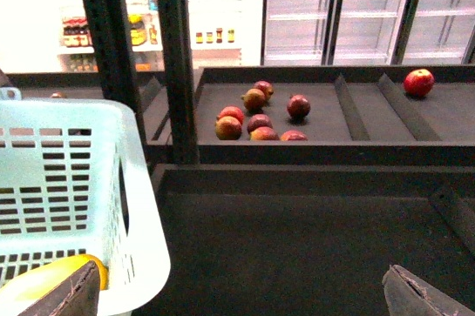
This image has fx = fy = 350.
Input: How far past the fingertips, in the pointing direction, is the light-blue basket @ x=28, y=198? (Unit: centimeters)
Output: around 27.4 centimeters
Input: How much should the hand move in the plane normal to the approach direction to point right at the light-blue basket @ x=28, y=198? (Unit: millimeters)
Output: 227 millimeters left; 133 millimeters down
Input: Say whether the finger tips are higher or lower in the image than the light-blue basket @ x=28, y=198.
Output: lower
